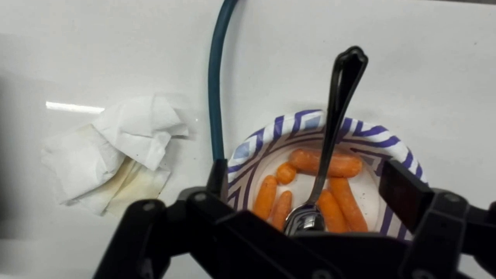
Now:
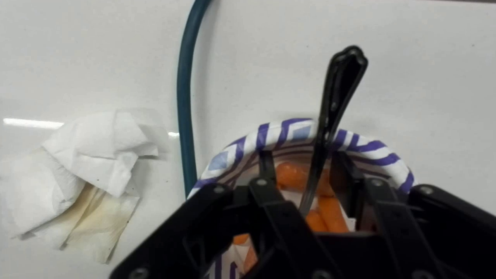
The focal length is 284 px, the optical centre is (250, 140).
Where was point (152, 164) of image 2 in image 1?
[182, 143]
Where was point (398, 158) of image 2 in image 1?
[398, 140]
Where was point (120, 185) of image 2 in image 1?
[155, 160]
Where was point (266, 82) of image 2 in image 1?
[285, 72]
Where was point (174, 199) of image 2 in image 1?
[201, 174]
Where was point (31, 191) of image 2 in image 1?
[78, 163]
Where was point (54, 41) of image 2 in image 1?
[98, 32]
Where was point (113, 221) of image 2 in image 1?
[147, 191]
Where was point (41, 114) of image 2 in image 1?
[85, 97]
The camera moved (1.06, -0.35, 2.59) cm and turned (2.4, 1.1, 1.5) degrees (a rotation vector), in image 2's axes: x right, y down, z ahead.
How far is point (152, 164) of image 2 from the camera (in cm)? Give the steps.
Same point in image 1: (182, 143)
Lens distortion: small
Corrected for the turn = (182, 143) rotated by (-2.4, -1.1, -1.5) degrees = (176, 157)
Shift in x = 176 - 152 = 24 px
Pixels from centre = 176 - 250 = -74 px
Depth = (focal length * move right - pixels from centre * move ahead) / shift = (284 * 1.06 - (-74) * 2.59) / 24 = (301.04 - (-191.66)) / 24 = 492.7 / 24 = 20.5 cm
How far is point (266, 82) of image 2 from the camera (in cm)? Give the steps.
Same point in image 1: (285, 72)
Lens distortion: small
Corrected for the turn = (285, 72) rotated by (-2.4, -1.1, -1.5) degrees = (278, 84)
Shift in x = 278 - 266 = 12 px
Pixels from centre = 278 - 250 = 28 px
Depth = (focal length * move right - pixels from centre * move ahead) / shift = (284 * 1.06 - 28 * 2.59) / 12 = (301.04 - 72.52) / 12 = 228.52 / 12 = 19.0 cm
